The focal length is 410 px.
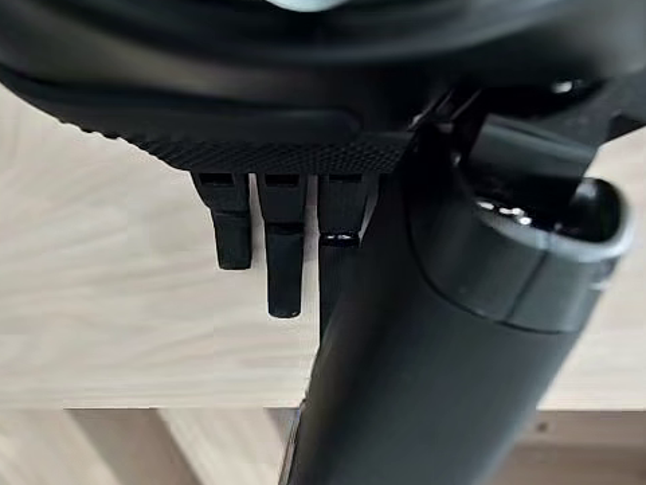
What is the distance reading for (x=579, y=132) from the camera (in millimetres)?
53

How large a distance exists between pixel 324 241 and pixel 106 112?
0.306 feet

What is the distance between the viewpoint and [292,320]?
7.48 inches

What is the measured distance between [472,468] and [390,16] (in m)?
0.075

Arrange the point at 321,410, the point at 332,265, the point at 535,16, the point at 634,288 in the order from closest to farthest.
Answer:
1. the point at 535,16
2. the point at 321,410
3. the point at 634,288
4. the point at 332,265

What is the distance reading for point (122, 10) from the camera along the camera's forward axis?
5.2 centimetres

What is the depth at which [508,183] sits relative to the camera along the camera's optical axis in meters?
0.051

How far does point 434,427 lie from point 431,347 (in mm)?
18

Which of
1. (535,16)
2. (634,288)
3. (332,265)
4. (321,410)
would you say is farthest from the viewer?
(332,265)

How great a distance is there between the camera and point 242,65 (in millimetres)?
56

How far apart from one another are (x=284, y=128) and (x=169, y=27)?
0.021 meters

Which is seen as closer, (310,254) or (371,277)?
(371,277)

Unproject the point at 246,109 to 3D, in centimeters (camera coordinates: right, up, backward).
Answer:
(-1.2, 2.0, -6.2)

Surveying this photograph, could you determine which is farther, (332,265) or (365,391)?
(332,265)

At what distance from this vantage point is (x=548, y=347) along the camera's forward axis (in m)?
0.062

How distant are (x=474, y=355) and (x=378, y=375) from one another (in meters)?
0.015

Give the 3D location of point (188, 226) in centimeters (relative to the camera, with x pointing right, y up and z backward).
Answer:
(-6.2, 0.8, -18.7)

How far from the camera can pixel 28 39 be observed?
58mm

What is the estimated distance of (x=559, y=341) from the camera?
0.062m

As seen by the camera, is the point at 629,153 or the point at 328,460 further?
the point at 629,153

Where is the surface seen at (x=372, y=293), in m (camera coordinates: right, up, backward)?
(0.008, -0.008, -0.064)

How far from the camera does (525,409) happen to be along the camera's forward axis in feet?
0.230
